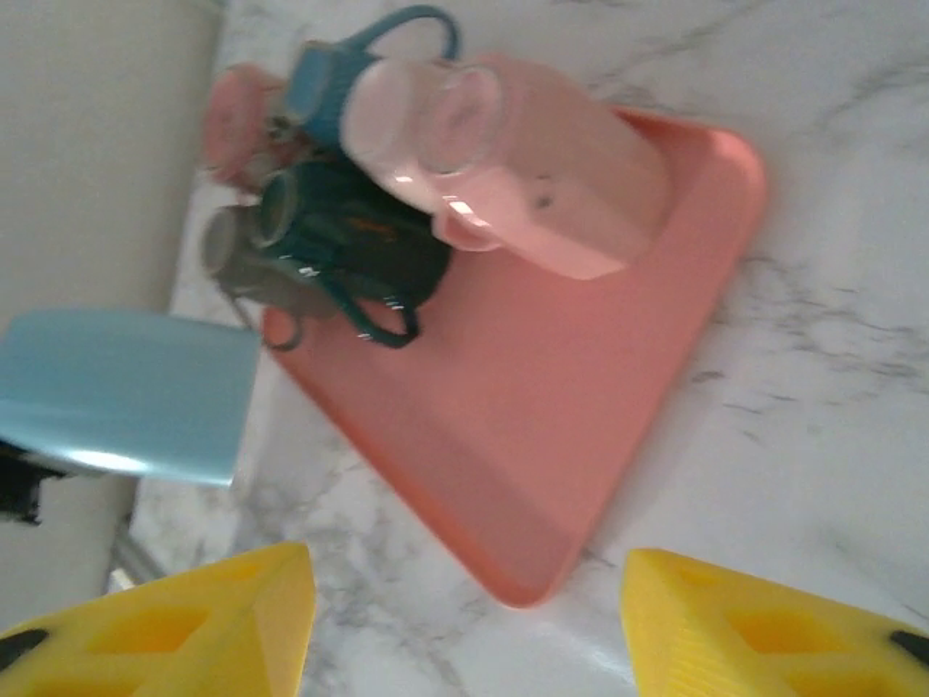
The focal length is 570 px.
gripper advance to level with the pink tray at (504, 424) ... 222 mm.
the pink mug at (243, 148) side relative to gripper (left/right) ... Left.
range to the dark mug at (330, 225) from gripper tips ... 278 mm.
the pink tray left or right of hand ... Right.
